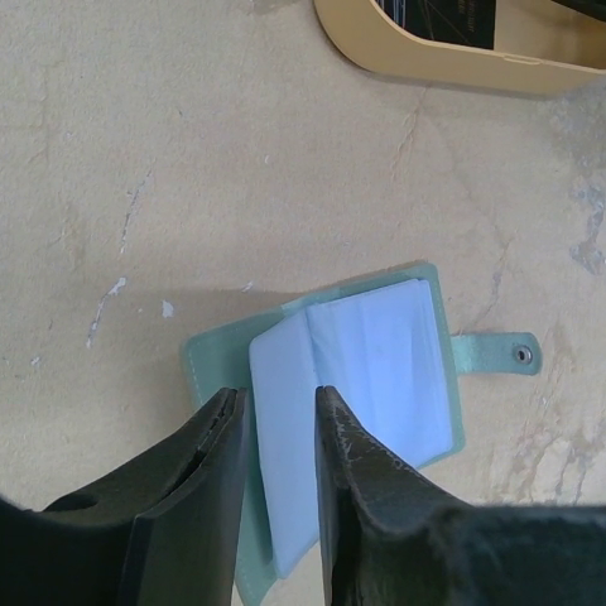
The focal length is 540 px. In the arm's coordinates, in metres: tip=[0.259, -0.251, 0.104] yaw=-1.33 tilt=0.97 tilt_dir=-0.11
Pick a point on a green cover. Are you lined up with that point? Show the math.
Green cover: pixel (216, 350)
Where the gripper would land if it went straight down: (194, 377)
Gap right in the image ≈ 0.009 m
Gap up in the image ≈ 0.012 m
Image right, in the arm's axes = (cos(yaw), sin(yaw)) = (cos(-1.33), sin(-1.33)) = (0.238, -0.971)
Image up, in the arm's axes = (-sin(yaw), cos(yaw)) = (0.971, 0.238)
Move = gap right · image right + gap up · image up = 0.009 · (0.238, -0.971) + 0.012 · (0.971, 0.238) = (0.014, -0.006) m
Target = tip + move = (0.259, -0.251) + (0.014, -0.006) = (0.273, -0.257) m
Length of the move = √(0.014² + (-0.006)²) = 0.015 m
Lined up (within 0.02 m)? 0.015 < 0.02, so yes
